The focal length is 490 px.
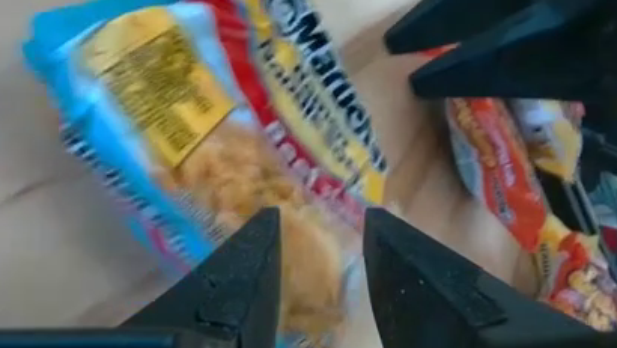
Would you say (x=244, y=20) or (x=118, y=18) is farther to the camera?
(x=244, y=20)

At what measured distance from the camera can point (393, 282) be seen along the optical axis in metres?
0.087

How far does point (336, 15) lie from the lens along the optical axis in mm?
275

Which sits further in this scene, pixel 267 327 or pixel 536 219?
pixel 536 219

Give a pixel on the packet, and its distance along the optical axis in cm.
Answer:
(232,161), 13.7 cm

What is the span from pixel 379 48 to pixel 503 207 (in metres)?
0.126

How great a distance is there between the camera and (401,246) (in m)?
0.087

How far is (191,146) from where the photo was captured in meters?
0.127

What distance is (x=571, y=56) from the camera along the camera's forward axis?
179mm

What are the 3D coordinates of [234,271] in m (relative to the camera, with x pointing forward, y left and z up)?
(0.074, 0.011, -0.015)

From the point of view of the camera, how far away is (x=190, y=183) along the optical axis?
12.4cm

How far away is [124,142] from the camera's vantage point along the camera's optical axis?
11.4cm

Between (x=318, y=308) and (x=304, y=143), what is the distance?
0.175ft

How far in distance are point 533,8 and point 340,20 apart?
12.1cm

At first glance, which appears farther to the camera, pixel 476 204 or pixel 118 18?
pixel 476 204

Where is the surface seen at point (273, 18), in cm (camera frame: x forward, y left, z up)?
(17.0, 1.3, 5.5)

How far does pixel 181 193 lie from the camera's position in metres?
0.121

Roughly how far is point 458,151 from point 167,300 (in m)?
0.286
